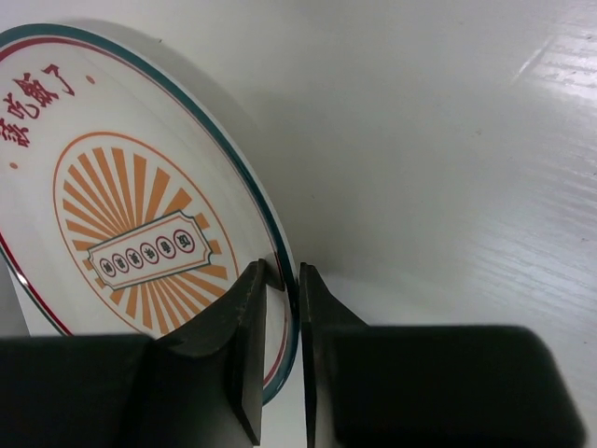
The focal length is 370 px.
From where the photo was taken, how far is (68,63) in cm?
15.8

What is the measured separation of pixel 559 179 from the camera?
101 mm

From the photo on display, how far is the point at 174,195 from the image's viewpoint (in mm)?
162

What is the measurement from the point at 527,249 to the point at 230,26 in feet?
0.39

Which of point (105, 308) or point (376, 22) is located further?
point (105, 308)

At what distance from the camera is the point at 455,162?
0.363 feet

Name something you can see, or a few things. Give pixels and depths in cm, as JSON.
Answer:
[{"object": "orange-red plate", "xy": [140, 215], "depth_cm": 17.8}]

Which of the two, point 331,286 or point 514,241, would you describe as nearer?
point 514,241

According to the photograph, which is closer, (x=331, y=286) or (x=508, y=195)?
(x=508, y=195)

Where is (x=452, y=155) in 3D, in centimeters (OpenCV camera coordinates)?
(4.6, -2.1, 11.0)

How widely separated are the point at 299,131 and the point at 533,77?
0.228 ft

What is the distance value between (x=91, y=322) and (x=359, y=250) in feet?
0.67

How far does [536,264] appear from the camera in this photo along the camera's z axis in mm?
113

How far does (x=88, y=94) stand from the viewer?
16.1 cm

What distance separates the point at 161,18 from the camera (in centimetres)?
13.1

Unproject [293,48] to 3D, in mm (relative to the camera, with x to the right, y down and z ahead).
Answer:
(-3, -56, 116)

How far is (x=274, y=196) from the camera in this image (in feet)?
0.47

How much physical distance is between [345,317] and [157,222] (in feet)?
0.40
